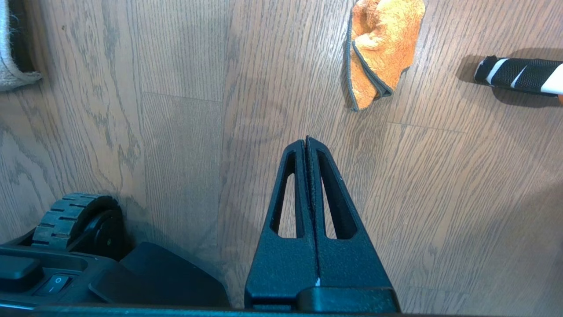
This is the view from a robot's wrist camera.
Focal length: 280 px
Of the cloth at (382, 48) and pixel (210, 133), which is a longer way from the camera?
Pixel (210, 133)
depth from camera for pixel (147, 67)
41.7 cm
Relative to the camera, is pixel (81, 298) nearer than pixel (249, 49)? Write 1 for yes and 0 for no.
1
How far away from the viewer does pixel (254, 55) sit?
40.3 cm
Are the camera and pixel (84, 49) separated by more than 80 cm? Write 1 for yes and 0 for no.
0
From this vantage point, how far off is pixel (455, 84)?
40.4 cm
